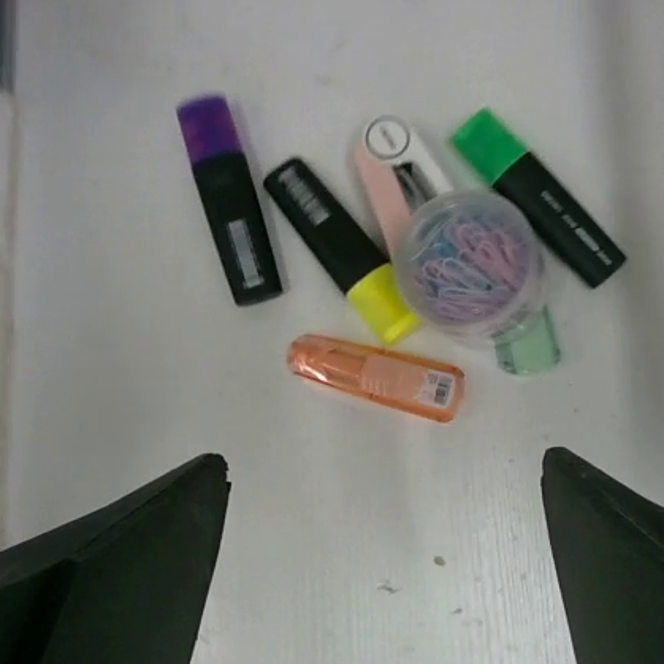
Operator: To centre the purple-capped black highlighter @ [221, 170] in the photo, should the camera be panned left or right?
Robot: left
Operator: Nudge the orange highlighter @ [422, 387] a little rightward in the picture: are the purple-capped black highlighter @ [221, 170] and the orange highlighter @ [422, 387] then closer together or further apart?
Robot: further apart
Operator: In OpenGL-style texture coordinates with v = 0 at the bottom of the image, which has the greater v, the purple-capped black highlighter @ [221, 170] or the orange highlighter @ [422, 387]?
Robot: the purple-capped black highlighter
